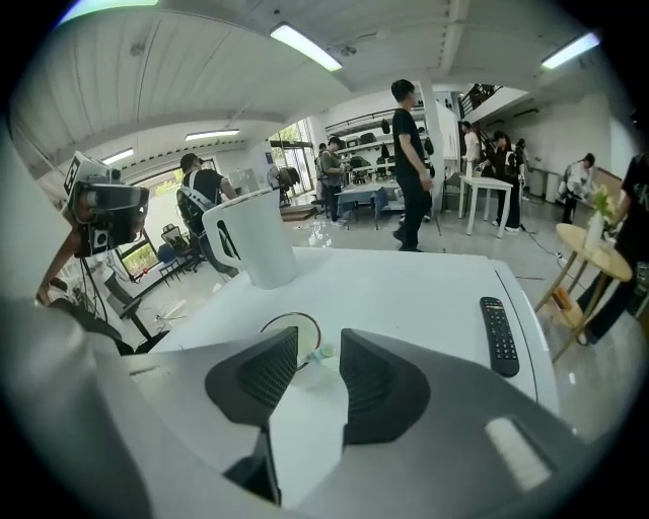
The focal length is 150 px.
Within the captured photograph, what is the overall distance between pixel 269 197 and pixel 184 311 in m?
2.67

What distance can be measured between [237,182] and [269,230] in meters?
5.22

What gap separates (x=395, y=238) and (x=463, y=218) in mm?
1541

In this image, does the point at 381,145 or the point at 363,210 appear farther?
the point at 363,210

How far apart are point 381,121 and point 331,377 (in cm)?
336.1

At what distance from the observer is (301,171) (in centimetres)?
540.2

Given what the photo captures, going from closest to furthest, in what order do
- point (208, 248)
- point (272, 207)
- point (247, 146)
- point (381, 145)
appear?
point (272, 207), point (208, 248), point (381, 145), point (247, 146)

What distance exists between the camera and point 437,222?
2224mm

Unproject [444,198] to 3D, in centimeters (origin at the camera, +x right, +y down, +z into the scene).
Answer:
(245.9, -119.1, 251.2)

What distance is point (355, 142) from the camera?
2.56m

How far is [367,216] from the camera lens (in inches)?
118.16

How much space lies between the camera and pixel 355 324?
261 mm

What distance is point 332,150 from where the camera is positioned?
7.929 feet

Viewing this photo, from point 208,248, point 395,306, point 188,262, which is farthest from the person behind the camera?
point 188,262

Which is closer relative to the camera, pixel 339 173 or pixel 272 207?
pixel 272 207

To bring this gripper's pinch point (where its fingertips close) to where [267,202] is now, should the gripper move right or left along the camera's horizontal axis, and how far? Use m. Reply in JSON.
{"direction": "left", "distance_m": 0.119}

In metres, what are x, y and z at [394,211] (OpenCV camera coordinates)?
(1.506, -0.956, 2.961)

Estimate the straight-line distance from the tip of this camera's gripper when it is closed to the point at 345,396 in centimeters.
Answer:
14.9

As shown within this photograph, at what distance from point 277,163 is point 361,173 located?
3.31m

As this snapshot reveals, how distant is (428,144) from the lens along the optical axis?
6.139 feet

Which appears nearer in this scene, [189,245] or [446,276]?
[446,276]

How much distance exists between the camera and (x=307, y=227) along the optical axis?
3253mm

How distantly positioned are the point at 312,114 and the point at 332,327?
4.55 metres

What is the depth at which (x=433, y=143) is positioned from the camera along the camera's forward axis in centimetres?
206.1

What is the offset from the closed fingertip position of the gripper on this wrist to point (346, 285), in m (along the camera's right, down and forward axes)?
(0.063, 0.013, 0.250)

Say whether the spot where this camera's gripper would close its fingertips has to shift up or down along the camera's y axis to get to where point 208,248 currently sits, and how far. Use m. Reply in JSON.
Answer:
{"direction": "up", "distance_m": 0.123}

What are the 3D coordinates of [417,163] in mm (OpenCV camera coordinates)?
(747, -739, 992)
